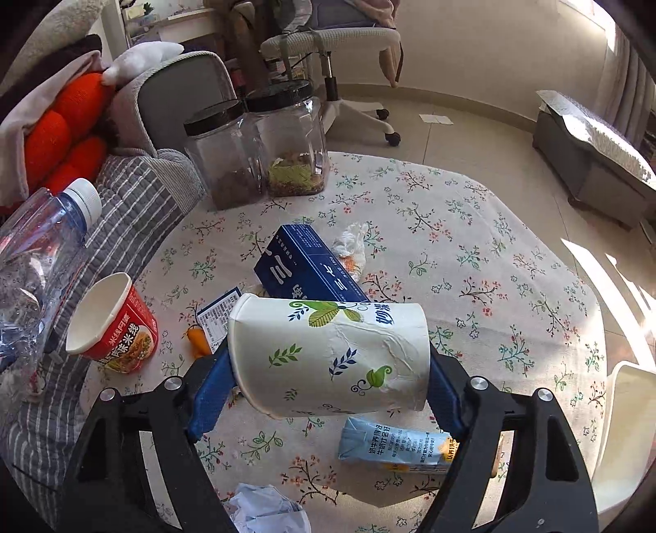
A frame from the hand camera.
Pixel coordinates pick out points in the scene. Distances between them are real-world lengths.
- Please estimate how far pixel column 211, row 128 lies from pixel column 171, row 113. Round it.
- Approximately 5 inches.
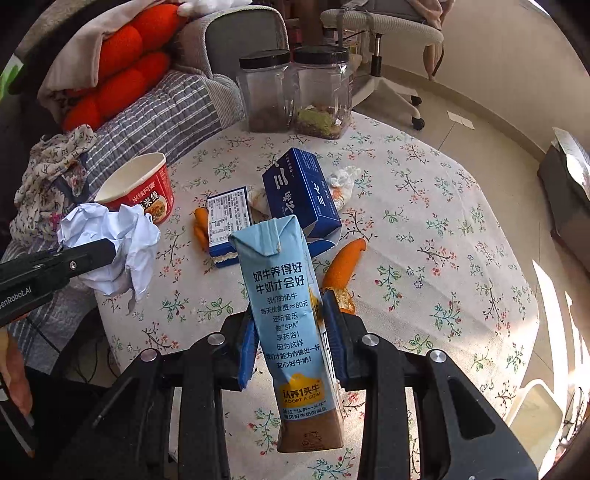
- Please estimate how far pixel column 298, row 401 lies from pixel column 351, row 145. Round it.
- Approximately 15 inches.
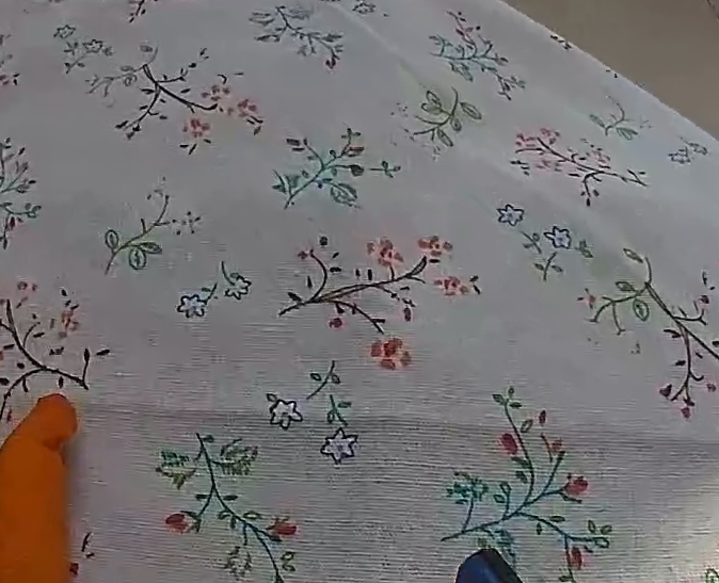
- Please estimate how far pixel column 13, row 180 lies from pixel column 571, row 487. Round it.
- Approximately 9 inches.
